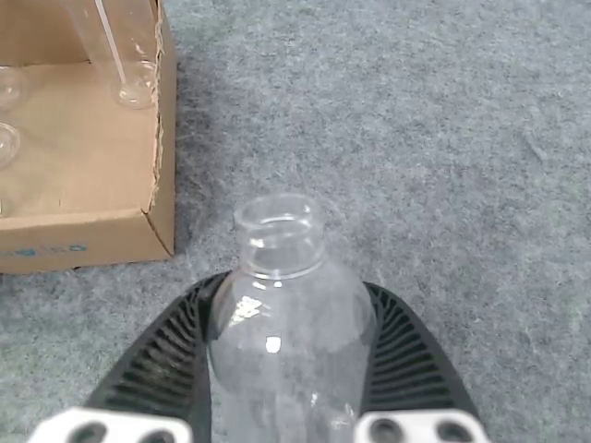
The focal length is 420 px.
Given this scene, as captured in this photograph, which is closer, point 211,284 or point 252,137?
point 211,284

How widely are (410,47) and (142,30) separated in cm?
17.9

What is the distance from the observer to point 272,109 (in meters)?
0.27

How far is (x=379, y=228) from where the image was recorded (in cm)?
23.3

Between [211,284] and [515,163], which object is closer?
[211,284]

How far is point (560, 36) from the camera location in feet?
1.00

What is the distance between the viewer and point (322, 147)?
10.18 inches

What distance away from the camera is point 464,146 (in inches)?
10.16

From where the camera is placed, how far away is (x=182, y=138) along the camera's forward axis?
0.26 metres

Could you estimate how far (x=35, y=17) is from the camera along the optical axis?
253 mm

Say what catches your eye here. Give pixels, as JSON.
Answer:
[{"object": "clear plastic bottle", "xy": [287, 323]}]

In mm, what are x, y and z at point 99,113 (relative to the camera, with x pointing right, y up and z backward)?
(-122, 68, -268)

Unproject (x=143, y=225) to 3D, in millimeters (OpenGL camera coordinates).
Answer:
(-66, -2, -187)

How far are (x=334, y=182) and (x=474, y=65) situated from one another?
13.7 cm

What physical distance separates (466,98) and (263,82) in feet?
0.44

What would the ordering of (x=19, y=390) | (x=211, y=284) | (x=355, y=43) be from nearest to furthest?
(x=211, y=284) < (x=19, y=390) < (x=355, y=43)

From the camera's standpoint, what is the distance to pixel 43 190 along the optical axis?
24.3cm

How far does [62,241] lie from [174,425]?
144mm
